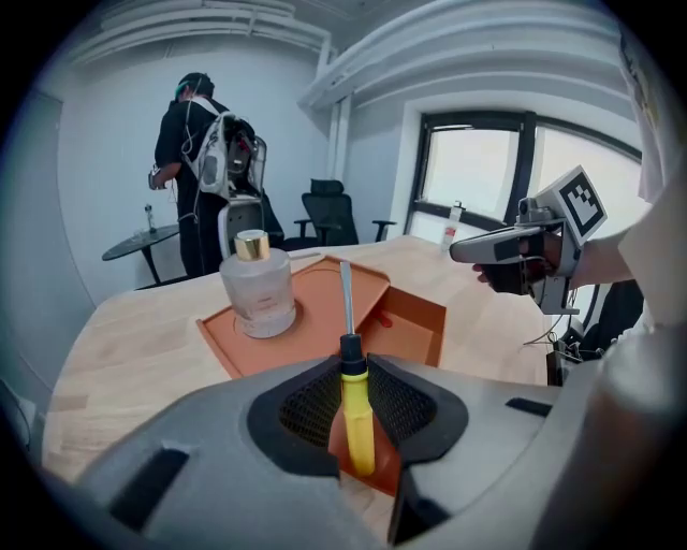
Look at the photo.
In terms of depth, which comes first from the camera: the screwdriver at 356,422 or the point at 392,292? The screwdriver at 356,422.
